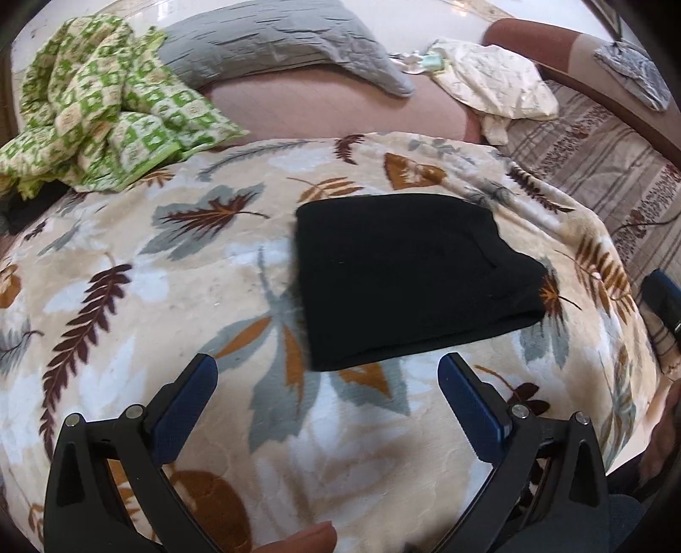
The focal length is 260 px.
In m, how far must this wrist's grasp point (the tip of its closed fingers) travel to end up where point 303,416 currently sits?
0.048

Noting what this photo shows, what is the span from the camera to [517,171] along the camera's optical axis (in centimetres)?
41.9

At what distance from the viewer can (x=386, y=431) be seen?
13.2 centimetres

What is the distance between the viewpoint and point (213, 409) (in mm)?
135

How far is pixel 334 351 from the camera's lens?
5.83 inches

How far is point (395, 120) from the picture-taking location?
1.677ft

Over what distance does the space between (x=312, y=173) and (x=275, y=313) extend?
0.792 ft

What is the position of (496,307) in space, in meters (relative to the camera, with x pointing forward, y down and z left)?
(0.157, 0.021, -0.119)

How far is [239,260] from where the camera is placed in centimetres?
21.7

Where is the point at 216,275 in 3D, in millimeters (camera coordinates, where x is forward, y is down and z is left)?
(207, -2, 94)

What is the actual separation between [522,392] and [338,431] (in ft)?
0.463

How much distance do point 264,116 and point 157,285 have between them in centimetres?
43.8

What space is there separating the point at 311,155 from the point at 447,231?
0.940 feet

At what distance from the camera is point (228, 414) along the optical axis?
0.133 metres

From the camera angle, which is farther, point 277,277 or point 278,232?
point 278,232

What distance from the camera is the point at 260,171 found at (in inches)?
13.88

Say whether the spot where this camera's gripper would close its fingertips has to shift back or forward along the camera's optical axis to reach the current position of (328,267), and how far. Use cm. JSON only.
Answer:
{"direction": "forward", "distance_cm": 4.7}

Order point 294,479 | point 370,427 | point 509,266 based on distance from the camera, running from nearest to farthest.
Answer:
1. point 294,479
2. point 370,427
3. point 509,266

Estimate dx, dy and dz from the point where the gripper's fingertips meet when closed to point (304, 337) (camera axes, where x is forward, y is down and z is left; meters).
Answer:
(0.045, 0.005, 0.015)

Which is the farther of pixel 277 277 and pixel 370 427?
pixel 277 277

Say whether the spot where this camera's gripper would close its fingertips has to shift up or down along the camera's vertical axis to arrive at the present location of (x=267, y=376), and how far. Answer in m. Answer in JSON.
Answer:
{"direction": "down", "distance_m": 0.027}

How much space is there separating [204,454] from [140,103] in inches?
21.20

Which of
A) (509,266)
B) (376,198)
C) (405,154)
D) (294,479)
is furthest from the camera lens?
(405,154)

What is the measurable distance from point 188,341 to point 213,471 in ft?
0.306

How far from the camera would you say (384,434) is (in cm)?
13.1

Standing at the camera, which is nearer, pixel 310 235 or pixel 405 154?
pixel 310 235

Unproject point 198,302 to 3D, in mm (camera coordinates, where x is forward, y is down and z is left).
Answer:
(189, 19, 102)
